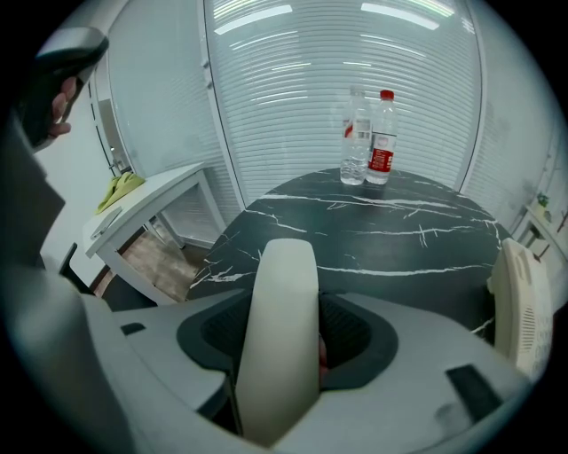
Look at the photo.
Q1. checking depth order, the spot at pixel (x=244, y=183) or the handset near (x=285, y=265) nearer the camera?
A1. handset near (x=285, y=265)

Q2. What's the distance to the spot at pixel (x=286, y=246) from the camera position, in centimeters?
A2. 11.5

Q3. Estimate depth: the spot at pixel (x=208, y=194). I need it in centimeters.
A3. 64.0

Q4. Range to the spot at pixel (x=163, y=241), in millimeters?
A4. 1329

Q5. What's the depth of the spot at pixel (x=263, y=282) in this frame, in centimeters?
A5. 9.7

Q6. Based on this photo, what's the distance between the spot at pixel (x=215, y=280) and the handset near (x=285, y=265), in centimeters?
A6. 9.7

